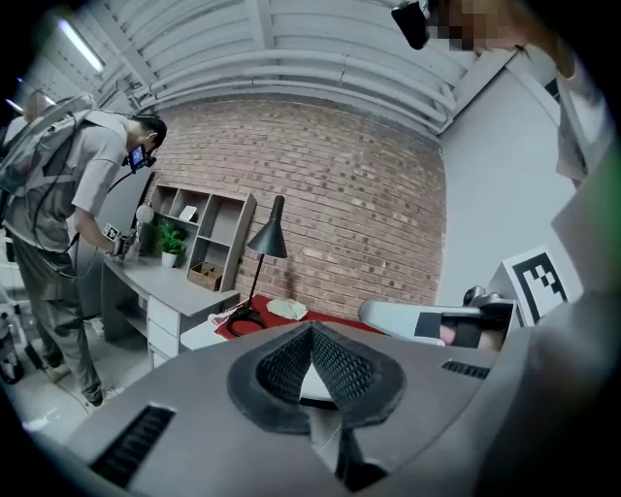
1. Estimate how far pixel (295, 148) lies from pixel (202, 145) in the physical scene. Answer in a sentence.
The distance of pixel (202, 145) from pixel (295, 148) is about 85.9 centimeters.
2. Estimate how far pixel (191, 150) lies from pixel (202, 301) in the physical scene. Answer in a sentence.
The distance of pixel (202, 301) from pixel (191, 150) is about 132.6 centimeters.
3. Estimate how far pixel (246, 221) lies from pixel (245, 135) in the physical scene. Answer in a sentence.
The distance of pixel (245, 135) from pixel (246, 221) is about 79.1 centimeters.
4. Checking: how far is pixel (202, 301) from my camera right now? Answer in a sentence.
Pixel (202, 301) lies at roughly 55.5 centimeters from the camera.
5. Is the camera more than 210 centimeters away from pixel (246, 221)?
No
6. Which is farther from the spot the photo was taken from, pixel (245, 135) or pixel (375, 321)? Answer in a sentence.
Out of pixel (245, 135) and pixel (375, 321), the one further from the camera is pixel (245, 135).
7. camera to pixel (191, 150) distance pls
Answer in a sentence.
The depth of pixel (191, 150) is 95.6 centimeters.
